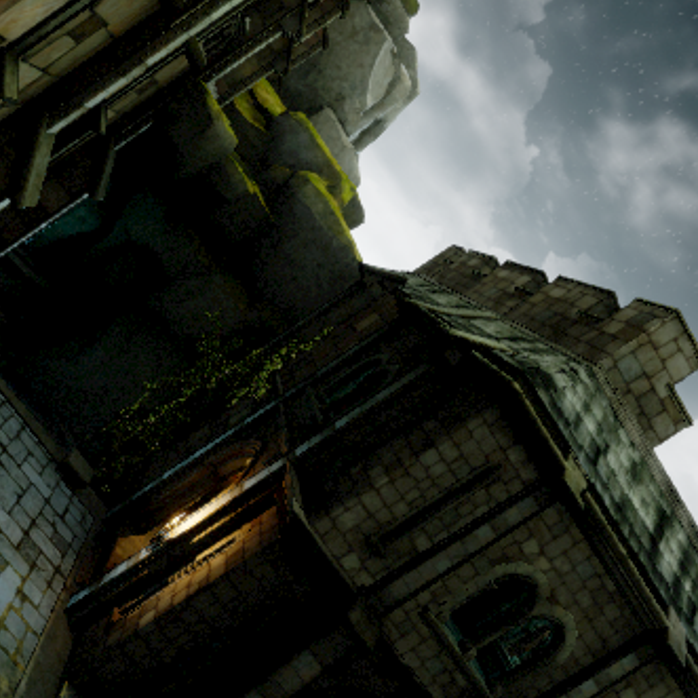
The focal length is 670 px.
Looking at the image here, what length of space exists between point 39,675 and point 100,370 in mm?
11181

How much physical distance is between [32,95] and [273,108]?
1663cm

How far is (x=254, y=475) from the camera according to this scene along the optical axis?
552 inches

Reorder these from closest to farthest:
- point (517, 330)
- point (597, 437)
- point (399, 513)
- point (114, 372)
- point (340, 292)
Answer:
point (399, 513) → point (597, 437) → point (517, 330) → point (114, 372) → point (340, 292)

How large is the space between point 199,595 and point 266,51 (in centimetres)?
1784

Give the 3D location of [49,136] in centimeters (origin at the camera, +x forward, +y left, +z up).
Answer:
(1158, 538, 383)

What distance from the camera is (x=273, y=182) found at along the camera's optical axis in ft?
79.6

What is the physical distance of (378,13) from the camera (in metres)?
31.5

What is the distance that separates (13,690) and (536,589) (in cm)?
918

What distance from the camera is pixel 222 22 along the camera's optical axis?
14402 millimetres

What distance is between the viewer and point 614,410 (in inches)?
524

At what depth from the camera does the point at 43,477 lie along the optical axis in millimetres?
15873

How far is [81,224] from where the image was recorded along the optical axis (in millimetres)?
23625

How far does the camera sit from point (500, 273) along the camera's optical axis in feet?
69.0

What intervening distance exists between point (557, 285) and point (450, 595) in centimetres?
879

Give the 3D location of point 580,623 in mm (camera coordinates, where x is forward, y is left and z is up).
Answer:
(12887, -4180, -4965)

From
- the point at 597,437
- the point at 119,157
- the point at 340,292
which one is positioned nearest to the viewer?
the point at 597,437

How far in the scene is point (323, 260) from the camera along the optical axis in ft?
77.9

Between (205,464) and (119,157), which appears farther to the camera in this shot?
(119,157)

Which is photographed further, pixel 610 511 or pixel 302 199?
pixel 302 199

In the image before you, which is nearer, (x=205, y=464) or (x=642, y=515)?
(x=642, y=515)

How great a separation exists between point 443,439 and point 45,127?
8749 mm

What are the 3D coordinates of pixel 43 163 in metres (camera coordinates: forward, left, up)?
(11.73, 5.56, 3.38)
